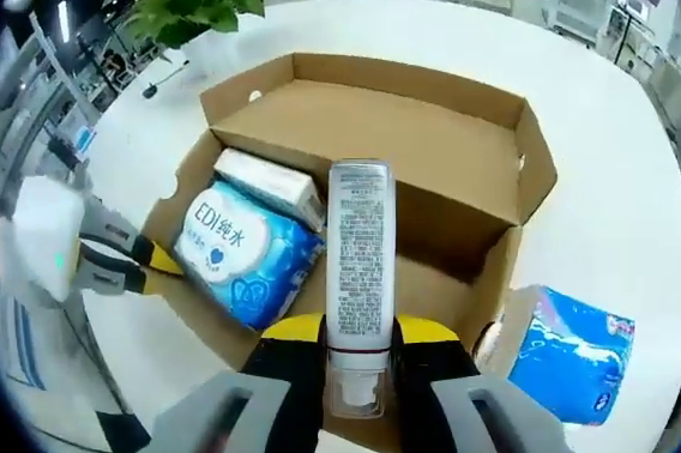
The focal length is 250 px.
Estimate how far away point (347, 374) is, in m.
0.093
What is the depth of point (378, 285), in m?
0.097
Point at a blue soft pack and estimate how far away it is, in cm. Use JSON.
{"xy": [253, 255], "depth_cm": 18.1}
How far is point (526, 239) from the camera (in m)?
0.209
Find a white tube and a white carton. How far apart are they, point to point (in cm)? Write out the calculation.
White tube: pixel (362, 187), depth ≈ 10.2 cm
White carton: pixel (285, 189), depth ≈ 20.0 cm
Difference in the image plane ≈ 5.7 cm
Depth difference = 20.0 − 10.2 = 9.8 cm
Straight-line distance = √(difference in the image plane² + depth difference²) = √(5.7² + 9.8²) = 11.3 cm
